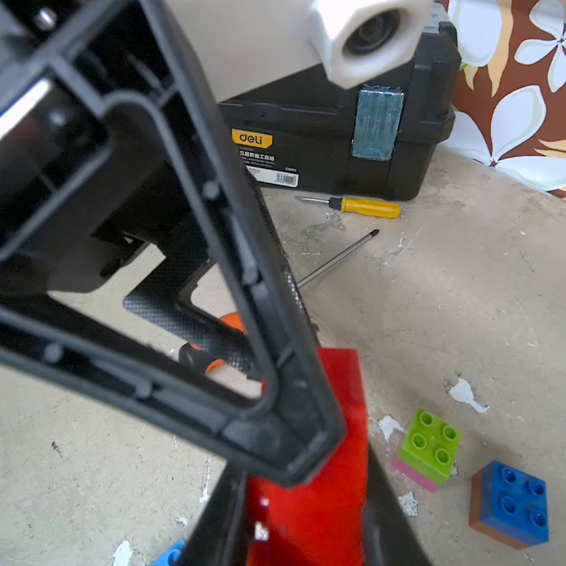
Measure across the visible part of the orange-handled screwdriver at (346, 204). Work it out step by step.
Physical size ~ 13.1 cm
Edge pixels: (297, 198), (400, 211)
Apparent size = sqrt((400 - 297)**2 + (211 - 198)**2) = 104 px
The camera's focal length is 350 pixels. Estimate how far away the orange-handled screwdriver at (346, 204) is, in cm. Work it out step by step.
Distance from the camera = focal length * physical size / apparent size = 350 * 13.1 / 104 = 44.1 cm
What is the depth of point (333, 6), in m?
0.096
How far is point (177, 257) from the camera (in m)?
0.136
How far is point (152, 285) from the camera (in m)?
0.134
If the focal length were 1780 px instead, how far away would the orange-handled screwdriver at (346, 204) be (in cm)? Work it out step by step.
Distance from the camera = focal length * physical size / apparent size = 1780 * 13.1 / 104 = 224.2 cm
